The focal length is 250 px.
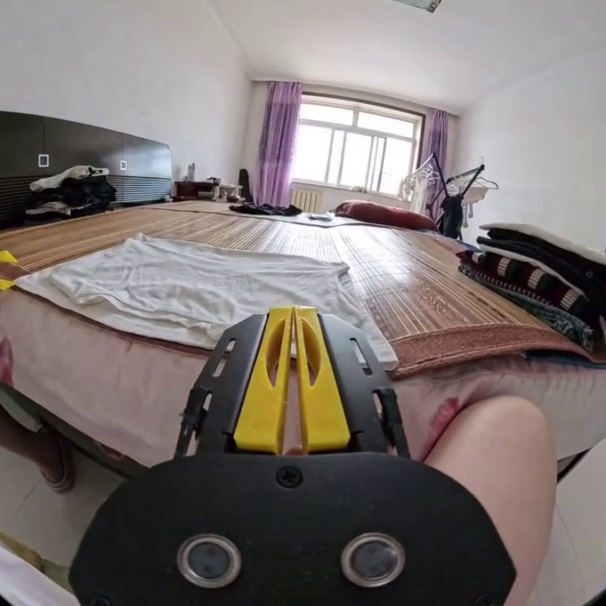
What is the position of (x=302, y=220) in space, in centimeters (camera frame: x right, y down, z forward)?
(-0.5, -56.7, 167.5)

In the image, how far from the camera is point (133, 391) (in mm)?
259

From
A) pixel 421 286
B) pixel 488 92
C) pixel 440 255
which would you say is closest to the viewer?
pixel 421 286

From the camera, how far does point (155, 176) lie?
6.789 feet

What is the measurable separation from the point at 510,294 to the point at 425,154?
4527 millimetres

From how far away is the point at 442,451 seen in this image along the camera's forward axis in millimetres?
227

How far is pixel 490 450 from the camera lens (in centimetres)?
19.1

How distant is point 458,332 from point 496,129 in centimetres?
420.9

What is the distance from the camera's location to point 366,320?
40.9cm

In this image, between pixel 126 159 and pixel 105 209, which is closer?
pixel 105 209

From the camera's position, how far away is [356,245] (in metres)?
0.94

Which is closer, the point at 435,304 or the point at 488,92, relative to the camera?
the point at 435,304

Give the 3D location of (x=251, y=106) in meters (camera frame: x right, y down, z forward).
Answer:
(-0.955, -3.645, 3.743)

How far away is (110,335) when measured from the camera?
0.953ft

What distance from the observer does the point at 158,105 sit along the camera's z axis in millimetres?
1778

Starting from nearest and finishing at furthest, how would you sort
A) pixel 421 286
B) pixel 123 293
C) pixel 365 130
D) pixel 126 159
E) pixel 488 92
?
pixel 123 293
pixel 421 286
pixel 126 159
pixel 488 92
pixel 365 130

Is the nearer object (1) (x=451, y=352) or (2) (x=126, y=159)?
(1) (x=451, y=352)

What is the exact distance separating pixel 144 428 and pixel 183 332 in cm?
13.5

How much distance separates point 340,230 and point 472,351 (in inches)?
41.96

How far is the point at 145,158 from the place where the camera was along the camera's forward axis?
1.86 metres

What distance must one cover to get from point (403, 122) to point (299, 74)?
216.6cm

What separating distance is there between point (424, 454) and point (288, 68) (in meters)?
5.04

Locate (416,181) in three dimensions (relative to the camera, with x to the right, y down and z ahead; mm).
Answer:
(1770, -1827, 3352)
